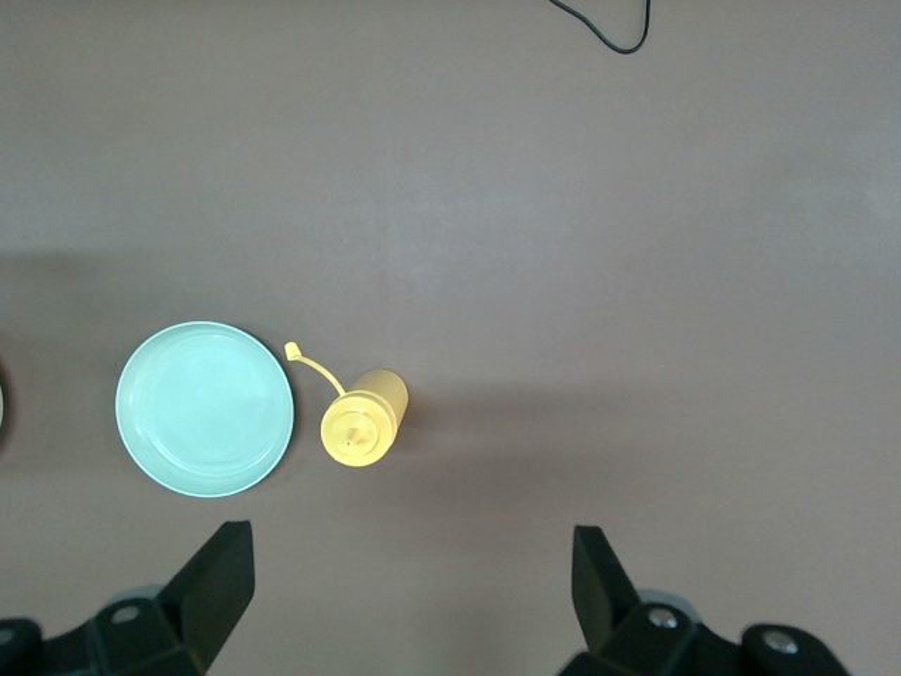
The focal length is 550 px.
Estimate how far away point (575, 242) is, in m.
0.610
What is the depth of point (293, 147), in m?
0.602
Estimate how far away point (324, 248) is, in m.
0.611
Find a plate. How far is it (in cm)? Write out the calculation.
Position in the image: (204, 402)
Edges: (116, 409), (293, 409)
Size in the image = 293 - 116 = 177 px
Actual size: about 19.8 cm
Distance from the camera = focal length * actual size / size in the image = 550 * 19.8 / 177 = 61.5 cm
